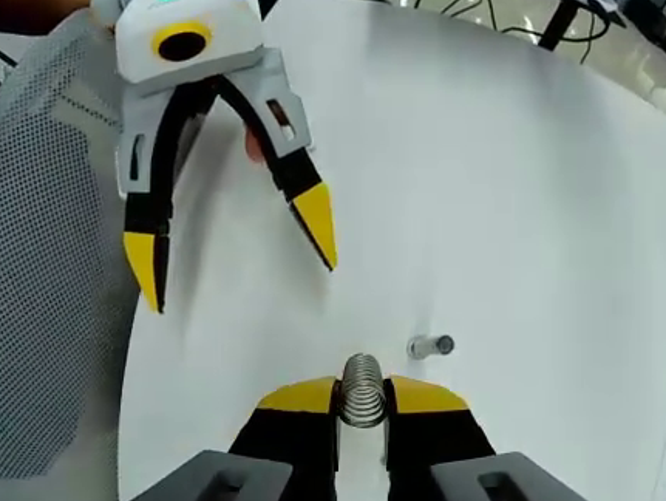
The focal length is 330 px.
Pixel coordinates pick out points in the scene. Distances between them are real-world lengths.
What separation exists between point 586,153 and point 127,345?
0.529 metres

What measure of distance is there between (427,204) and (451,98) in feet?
0.454

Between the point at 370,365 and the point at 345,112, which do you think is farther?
the point at 345,112

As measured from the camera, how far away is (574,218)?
262 millimetres

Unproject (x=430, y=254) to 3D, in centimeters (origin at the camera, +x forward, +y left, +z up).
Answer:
(24.8, -7.6, -0.3)

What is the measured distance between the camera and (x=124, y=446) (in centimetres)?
19.1

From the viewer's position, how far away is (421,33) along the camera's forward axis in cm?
34.3

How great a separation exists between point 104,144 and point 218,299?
0.157m

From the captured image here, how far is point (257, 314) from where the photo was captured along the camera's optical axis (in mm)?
231

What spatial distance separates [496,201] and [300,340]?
0.668ft

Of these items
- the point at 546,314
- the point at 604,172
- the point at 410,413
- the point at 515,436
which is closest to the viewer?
the point at 410,413

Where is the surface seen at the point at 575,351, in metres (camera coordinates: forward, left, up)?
(0.221, -0.210, -0.092)

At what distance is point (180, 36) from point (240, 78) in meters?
0.054

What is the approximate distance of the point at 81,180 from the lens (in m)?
0.196

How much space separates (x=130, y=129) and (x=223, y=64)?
65mm

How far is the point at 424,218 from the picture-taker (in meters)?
0.258

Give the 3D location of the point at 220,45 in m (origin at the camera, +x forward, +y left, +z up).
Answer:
(0.124, 0.054, 0.094)

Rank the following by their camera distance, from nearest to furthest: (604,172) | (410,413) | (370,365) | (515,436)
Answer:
(410,413) < (370,365) < (515,436) < (604,172)

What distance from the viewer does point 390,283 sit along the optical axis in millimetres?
240

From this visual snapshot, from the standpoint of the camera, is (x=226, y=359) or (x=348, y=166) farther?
(x=348, y=166)

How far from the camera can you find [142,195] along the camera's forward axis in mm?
159

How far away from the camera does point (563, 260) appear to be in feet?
0.814

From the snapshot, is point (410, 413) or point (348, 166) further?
point (348, 166)
